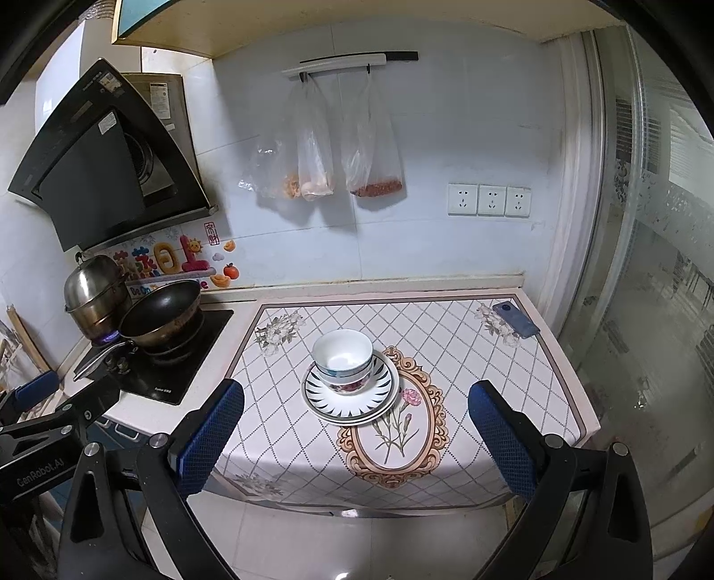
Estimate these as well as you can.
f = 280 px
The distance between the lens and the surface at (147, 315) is 76.8 cm.
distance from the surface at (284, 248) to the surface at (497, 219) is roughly 66.4 cm
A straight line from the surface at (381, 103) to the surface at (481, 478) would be 89.1 cm long.
